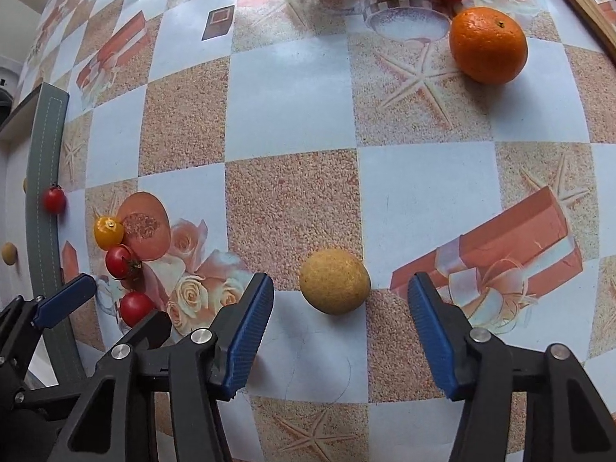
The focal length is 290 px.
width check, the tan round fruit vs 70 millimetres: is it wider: no
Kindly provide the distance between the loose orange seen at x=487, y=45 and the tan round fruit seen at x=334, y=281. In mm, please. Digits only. 115
